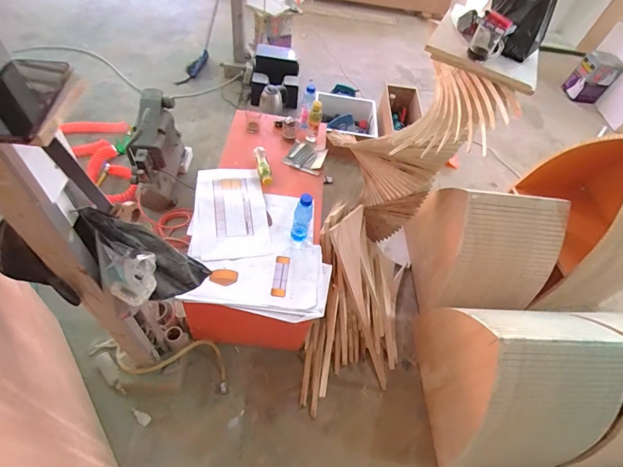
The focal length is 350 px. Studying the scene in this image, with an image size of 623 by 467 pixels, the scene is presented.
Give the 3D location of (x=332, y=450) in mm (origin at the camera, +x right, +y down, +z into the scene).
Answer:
(78, 814, 1311)

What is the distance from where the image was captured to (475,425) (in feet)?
3.64

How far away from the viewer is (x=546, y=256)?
4.674 ft

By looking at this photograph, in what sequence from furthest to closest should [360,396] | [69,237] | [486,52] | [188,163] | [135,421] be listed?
[188,163] > [360,396] > [135,421] > [486,52] > [69,237]

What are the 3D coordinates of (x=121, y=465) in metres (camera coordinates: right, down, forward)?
(-0.646, 0.792, 1.191)

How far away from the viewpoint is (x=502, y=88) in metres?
1.04

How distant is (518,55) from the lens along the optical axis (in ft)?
3.42

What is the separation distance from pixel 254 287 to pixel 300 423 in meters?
0.60

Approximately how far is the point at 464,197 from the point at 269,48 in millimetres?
1684

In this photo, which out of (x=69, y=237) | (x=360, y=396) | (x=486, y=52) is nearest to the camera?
(x=69, y=237)

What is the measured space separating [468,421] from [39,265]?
4.190ft

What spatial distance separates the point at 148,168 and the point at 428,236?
1.33 metres

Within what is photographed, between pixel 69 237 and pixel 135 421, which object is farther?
pixel 135 421

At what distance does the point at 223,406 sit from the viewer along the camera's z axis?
1.35 meters

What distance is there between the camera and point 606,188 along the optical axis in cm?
140.1

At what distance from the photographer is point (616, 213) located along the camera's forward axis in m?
1.32

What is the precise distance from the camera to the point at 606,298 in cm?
175.4

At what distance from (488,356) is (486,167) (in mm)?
1434

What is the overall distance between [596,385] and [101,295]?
142.2cm

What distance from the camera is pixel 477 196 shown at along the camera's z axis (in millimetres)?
1361

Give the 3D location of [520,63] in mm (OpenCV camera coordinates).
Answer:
(635, -518, 1062)

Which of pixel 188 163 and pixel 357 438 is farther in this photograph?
pixel 188 163

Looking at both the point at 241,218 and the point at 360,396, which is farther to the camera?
the point at 360,396
